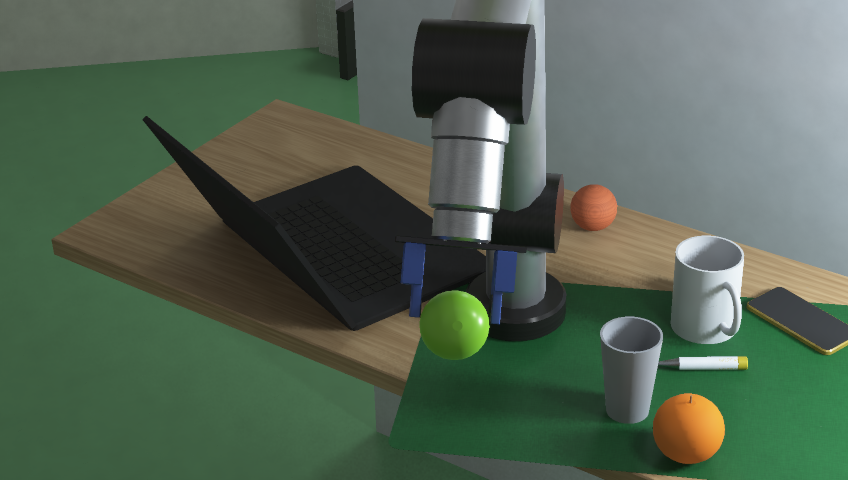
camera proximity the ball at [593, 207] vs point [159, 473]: ball at [593, 207]
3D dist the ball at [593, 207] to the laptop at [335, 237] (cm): 37
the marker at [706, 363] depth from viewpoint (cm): 197
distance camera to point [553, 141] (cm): 265
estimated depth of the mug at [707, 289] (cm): 199
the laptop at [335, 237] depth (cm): 225
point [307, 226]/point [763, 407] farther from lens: point [307, 226]
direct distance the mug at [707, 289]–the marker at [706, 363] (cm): 9
